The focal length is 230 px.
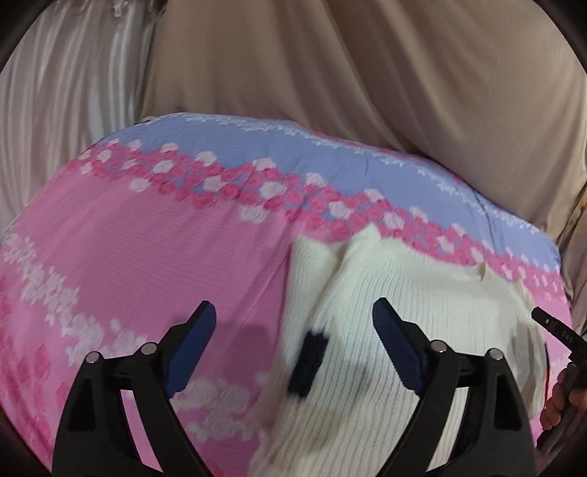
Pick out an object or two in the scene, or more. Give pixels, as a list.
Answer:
- cream knitted sweater [421, 323]
- pale shiny drape [66, 80]

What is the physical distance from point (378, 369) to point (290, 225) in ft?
0.624

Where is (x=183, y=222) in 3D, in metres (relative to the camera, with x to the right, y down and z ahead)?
(-0.133, -0.022, 0.254)

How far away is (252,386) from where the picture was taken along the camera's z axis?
0.498 ft

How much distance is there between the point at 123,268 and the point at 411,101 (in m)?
0.605

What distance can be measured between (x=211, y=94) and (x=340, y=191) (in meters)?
0.453

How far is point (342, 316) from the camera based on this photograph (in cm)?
16.9

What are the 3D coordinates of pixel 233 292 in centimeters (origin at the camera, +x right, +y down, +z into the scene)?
(-5.5, 5.0, 20.6)

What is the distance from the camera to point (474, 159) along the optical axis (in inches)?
16.36

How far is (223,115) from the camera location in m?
0.457

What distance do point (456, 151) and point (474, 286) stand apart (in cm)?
37.8

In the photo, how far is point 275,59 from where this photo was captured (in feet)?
1.362

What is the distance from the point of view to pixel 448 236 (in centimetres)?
33.3

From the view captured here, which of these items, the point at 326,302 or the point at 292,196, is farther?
the point at 292,196

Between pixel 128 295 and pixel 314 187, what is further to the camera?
pixel 314 187

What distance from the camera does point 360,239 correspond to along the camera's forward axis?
0.230 m

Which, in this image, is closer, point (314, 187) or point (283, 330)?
point (283, 330)

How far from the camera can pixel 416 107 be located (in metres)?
0.396
